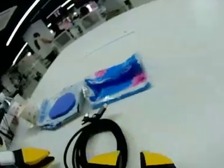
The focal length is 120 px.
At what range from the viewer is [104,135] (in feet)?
0.624

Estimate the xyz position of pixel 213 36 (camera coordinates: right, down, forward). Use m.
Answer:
(0.227, -0.116, 0.200)

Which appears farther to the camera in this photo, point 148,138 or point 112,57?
point 112,57

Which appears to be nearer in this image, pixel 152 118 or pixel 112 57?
pixel 152 118

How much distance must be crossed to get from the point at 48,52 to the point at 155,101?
341.7 centimetres

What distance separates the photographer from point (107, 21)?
2.998 feet

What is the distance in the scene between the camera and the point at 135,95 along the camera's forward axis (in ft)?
0.700

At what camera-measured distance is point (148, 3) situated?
2.541 feet

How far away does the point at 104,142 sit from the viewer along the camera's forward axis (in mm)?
181

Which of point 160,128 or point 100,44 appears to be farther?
point 100,44

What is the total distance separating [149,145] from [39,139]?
12.88 inches

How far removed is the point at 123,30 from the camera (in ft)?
1.718

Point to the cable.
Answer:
(93, 142)

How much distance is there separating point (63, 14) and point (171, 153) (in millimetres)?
3723

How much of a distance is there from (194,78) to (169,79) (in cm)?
4.4

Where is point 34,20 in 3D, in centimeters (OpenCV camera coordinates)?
(-301.6, -243.1, 361.6)

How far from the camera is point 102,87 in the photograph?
10.34 inches

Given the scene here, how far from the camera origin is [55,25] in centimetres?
300.6
